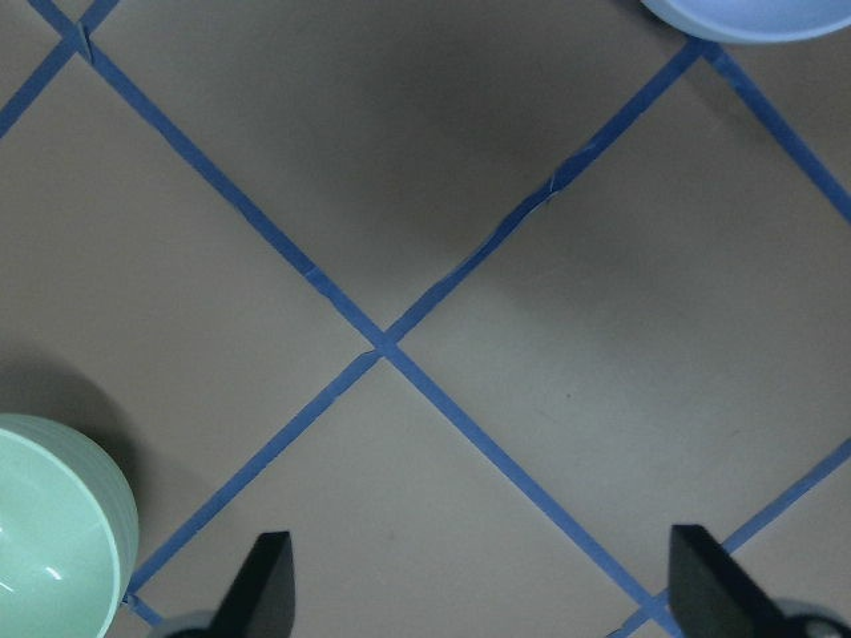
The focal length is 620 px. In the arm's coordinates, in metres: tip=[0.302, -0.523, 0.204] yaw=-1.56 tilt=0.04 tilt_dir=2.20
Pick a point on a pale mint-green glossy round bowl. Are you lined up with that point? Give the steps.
Pale mint-green glossy round bowl: at (69, 519)
Where the gripper would land: (464, 372)
Error right in the image ≈ -0.240 m
Error up in the image ≈ -0.086 m
Image right, in the arm's axes = (cos(yaw), sin(yaw)) = (cos(-1.56), sin(-1.56)) = (0.011, -1.000)
Image up, in the arm's axes = (-sin(yaw), cos(yaw)) = (1.000, 0.011)
Move = error right × image right + error up × image up = -0.240 × (0.011, -1.000) + (-0.086) × (1.000, 0.011) = (-0.089, 0.239) m
New position = tip + move = (0.302, -0.523) + (-0.089, 0.239) = (0.213, -0.284) m
Length of the move = √((-0.089)² + 0.239²) = 0.255 m
Lined up (within 0.02 m)? 0.255 ≥ 0.02, so no
